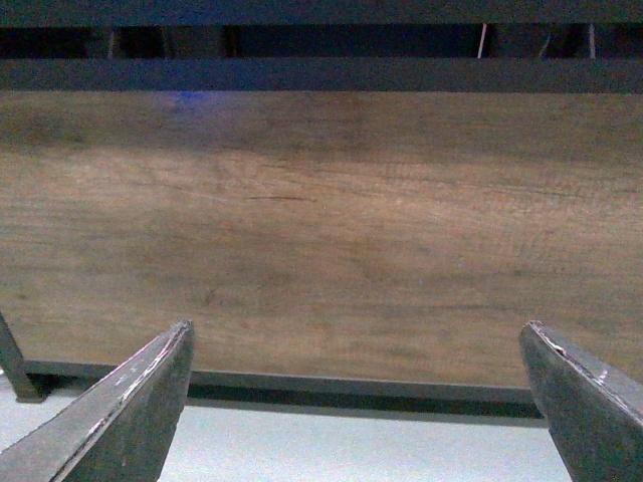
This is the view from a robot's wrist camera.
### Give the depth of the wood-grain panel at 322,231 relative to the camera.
17.3 inches

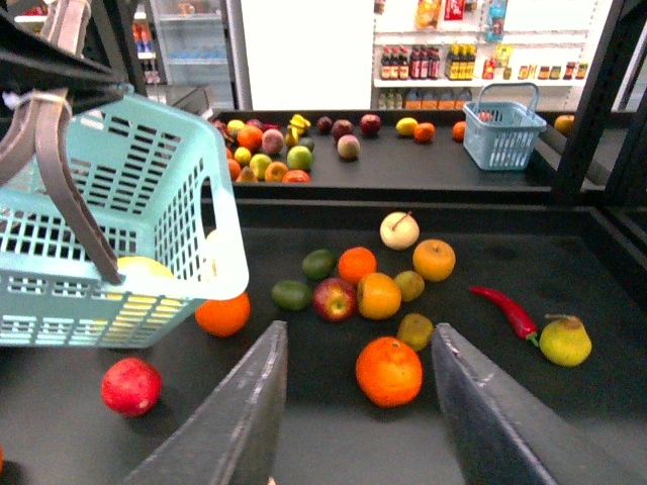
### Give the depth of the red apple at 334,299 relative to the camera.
28.4 inches

